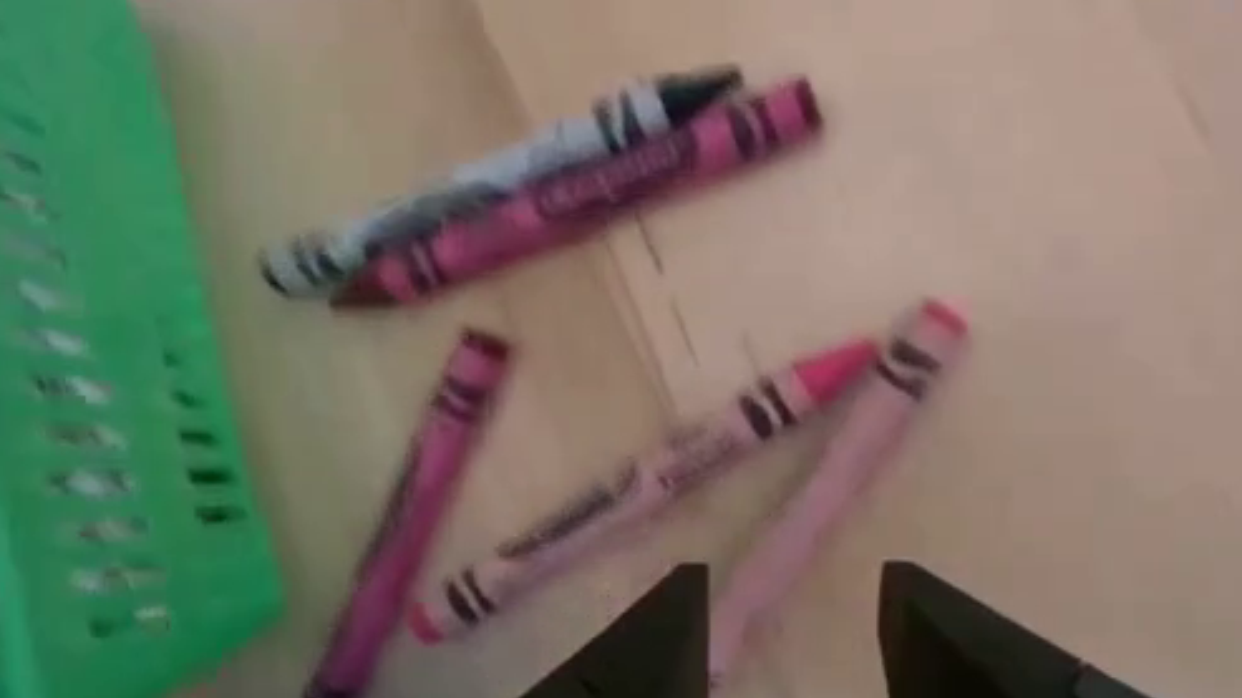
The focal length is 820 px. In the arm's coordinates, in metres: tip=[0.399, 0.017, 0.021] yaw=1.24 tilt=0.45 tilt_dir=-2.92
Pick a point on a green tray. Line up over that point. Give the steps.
Green tray: at (51, 371)
Going straight down, the gripper lands at: (826, 567)
Gap right in the image ≈ -0.104 m
Gap up in the image ≈ 0.030 m
Image right, in the arm's axes = (cos(yaw), sin(yaw)) = (cos(1.24), sin(1.24)) = (0.325, 0.946)
Image up, in the arm's axes = (-sin(yaw), cos(yaw)) = (-0.946, 0.325)
Move = gap right * image right + gap up * image up = -0.104 * (0.325, 0.946) + 0.030 * (-0.946, 0.325) = (-0.062, -0.089) m
New position = tip + move = (0.399, 0.017) + (-0.062, -0.089) = (0.337, -0.072) m
Distance to move = sqrt((-0.062)^2 + (-0.089)^2) = 0.108 m
Already lined up (within 0.02 m)? 0.108 >= 0.02, so no
